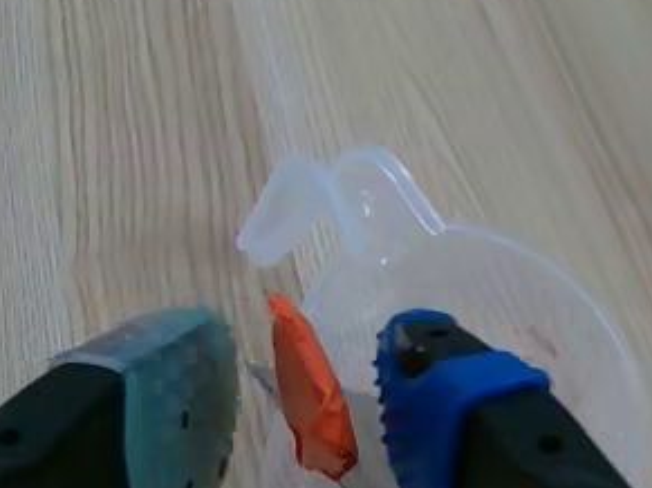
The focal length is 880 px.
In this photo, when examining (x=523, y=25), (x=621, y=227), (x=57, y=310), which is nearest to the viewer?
(x=57, y=310)

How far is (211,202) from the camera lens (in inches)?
12.92

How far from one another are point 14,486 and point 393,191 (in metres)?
0.171

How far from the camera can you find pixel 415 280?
243 mm

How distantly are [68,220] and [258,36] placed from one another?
0.133m

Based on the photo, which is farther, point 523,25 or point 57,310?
point 523,25

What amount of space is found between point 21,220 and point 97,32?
0.325 feet

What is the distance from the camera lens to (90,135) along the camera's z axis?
32.9 cm

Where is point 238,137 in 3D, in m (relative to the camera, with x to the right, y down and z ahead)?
(-0.034, -0.041, 0.352)

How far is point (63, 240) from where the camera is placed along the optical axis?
299 mm

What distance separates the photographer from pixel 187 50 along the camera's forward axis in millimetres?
372

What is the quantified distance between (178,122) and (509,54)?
186 mm

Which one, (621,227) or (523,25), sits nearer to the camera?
(621,227)

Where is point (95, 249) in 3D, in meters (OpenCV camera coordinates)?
(-0.077, 0.002, 0.300)

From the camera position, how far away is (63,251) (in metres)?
0.296

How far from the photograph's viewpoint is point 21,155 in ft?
1.029

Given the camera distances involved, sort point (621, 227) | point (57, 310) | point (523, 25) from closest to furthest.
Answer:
point (57, 310) < point (621, 227) < point (523, 25)

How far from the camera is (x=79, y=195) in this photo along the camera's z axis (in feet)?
1.022

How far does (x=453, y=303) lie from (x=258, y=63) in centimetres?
17.3

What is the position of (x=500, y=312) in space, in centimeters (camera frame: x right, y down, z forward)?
(5.1, 2.0, 25.2)

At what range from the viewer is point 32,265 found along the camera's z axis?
11.38 inches

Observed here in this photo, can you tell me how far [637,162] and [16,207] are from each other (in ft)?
0.947
